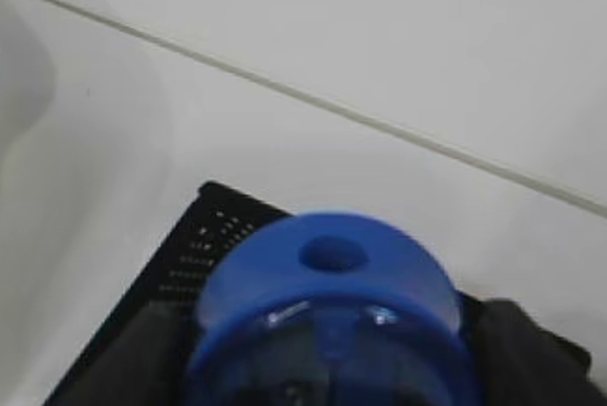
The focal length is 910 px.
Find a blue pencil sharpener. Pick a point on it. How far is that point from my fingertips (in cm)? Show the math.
Where the fingertips would meet: at (323, 328), depth ≈ 12.1 cm
Blue pencil sharpener: at (335, 401), depth ≈ 9.9 cm
Forward = object depth - fingertip depth = 9.9 - 12.1 = -2.2 cm
Right of the fingertips ≈ 0.2 cm
Down from the fingertips ≈ 0.3 cm
Distance = √(forward² + right² + down²) = √((-2.2)² + 0.2² + 0.3²) = 2.2 cm
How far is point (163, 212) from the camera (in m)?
0.289
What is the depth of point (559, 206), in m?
0.286
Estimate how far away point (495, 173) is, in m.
0.296
